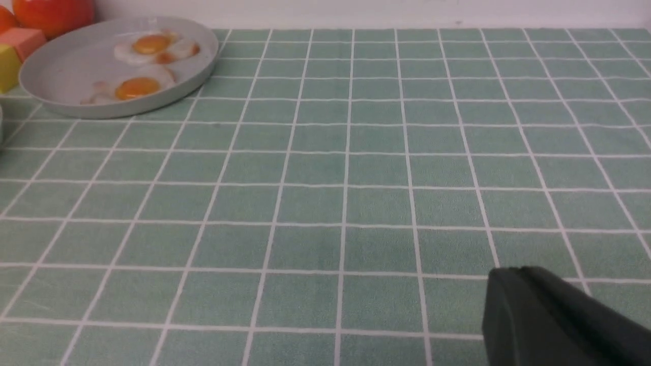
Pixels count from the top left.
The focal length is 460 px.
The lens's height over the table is 23.2 centimeters.
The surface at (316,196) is 0.0 centimeters above the table.
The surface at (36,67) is 1.6 centimeters above the table.
